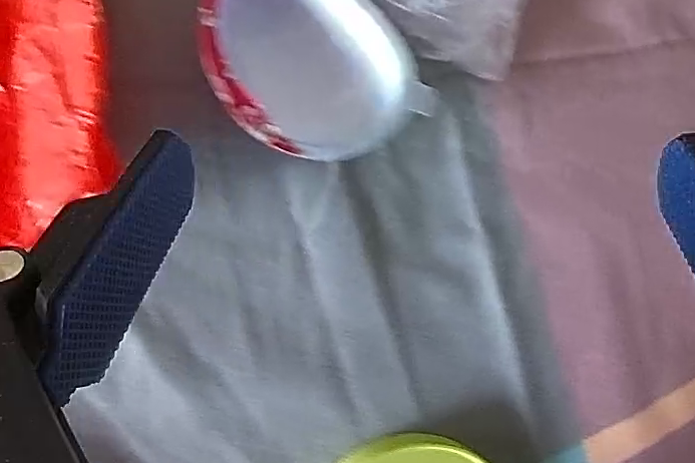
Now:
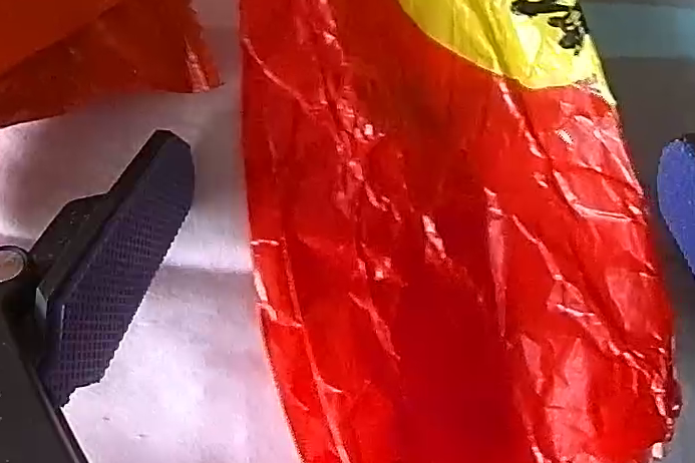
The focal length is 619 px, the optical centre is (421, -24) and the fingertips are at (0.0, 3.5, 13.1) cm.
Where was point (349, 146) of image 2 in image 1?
out of view
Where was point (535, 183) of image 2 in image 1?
[40, 13]
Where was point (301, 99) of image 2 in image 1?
out of view
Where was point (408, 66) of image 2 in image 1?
out of view
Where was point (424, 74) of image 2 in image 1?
out of view
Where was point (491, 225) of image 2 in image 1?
[13, 44]
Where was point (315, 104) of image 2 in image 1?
out of view
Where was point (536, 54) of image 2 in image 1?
out of view
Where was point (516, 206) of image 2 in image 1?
[28, 30]
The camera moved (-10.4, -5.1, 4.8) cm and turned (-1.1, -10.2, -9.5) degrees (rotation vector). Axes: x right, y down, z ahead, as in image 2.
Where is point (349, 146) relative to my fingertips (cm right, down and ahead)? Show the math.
Same point in image 1: out of view, so can't triangulate
Depth ≈ 11.6 cm
Right of the camera = (x - centre x) * depth / focal length = (349 - 421) * 11.6 / 619 = -1.3 cm
Down from the camera = (y - centre y) * depth / focal length = (146 - (-24)) * 11.6 / 619 = 3.2 cm
From the fingertips = (right, down, depth) - fingertips = (-1.3, 3.2, 11.6) - (0.0, 3.5, 13.1) = (-1.3, -0.3, -1.5) cm
Is that point where the fingertips would close? yes
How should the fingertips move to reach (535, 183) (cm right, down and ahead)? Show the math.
Same point in image 1: (40, 13)
Lens distortion: too large to triangulate
Depth ≈ 12.1 cm
Right of the camera ≈ 2.3 cm
Down from the camera ≈ 4.3 cm
From the fingertips = (right, down, depth) - fingertips = (2.3, 4.3, 12.1) - (0.0, 3.5, 13.1) = (2.3, 0.8, -1.0) cm
Is that point where the fingertips would close? maybe
